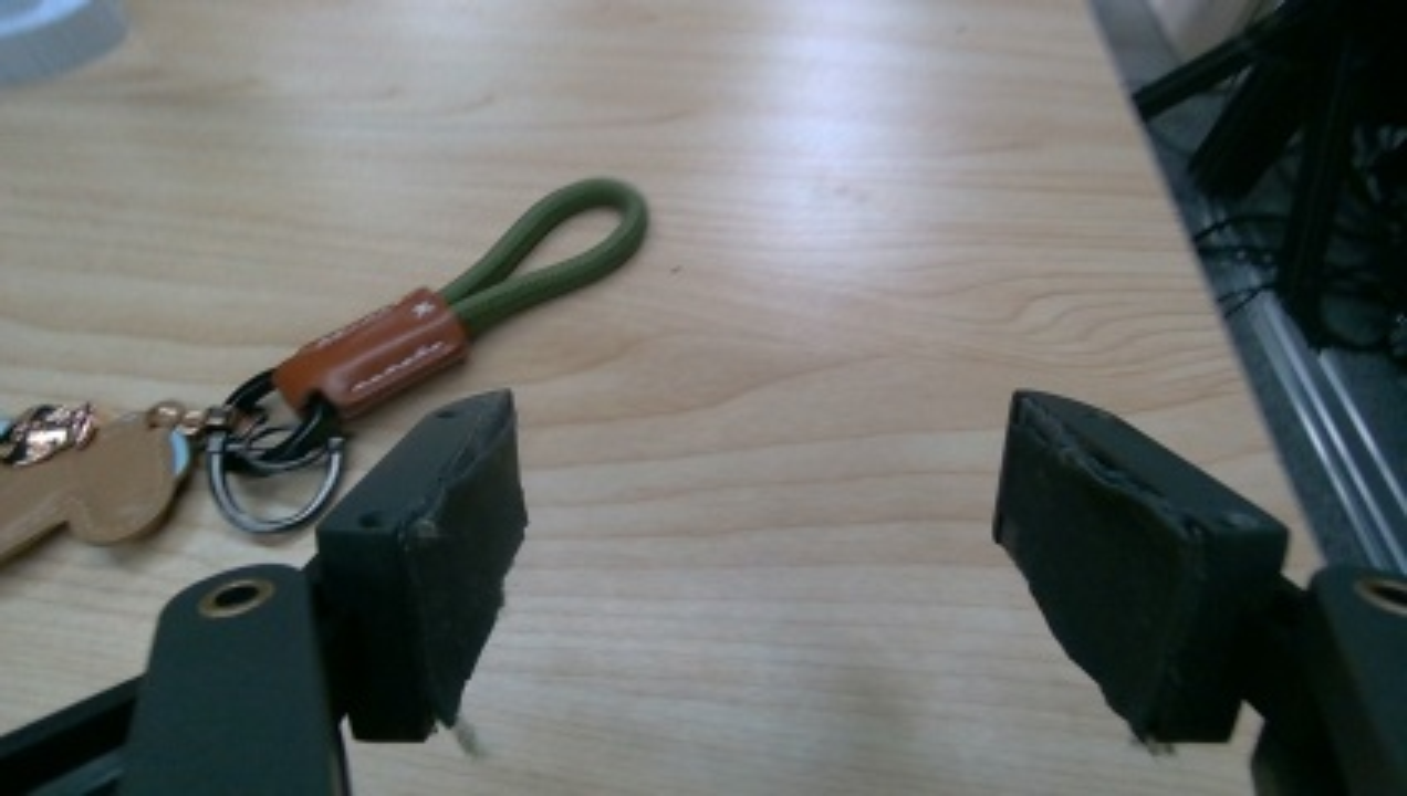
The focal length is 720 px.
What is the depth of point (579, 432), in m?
0.162
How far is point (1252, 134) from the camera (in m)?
1.166
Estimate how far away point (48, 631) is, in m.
0.134
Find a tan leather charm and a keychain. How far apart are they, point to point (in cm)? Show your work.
Tan leather charm: pixel (406, 339), depth ≈ 16.2 cm
Keychain: pixel (94, 472), depth ≈ 14.9 cm
Offset in the image plane ≈ 6.7 cm
Depth offset = 16.2 - 14.9 = 1.3 cm
Straight-line distance = √(offset in the image plane² + depth offset²) = √(6.7² + 1.3²) = 6.8 cm
